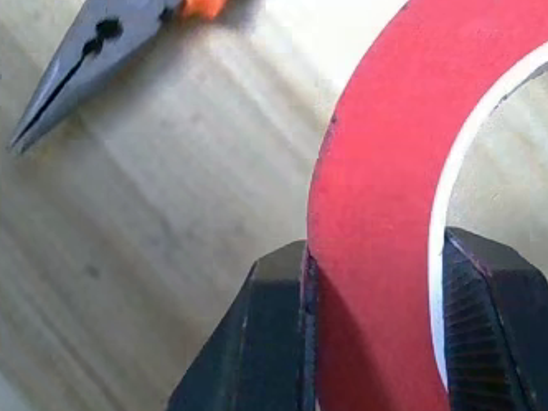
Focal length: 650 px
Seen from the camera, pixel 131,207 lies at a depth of 19.1 cm.
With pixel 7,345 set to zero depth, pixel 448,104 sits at -7.5 cm.
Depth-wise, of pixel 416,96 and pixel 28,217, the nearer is pixel 416,96.
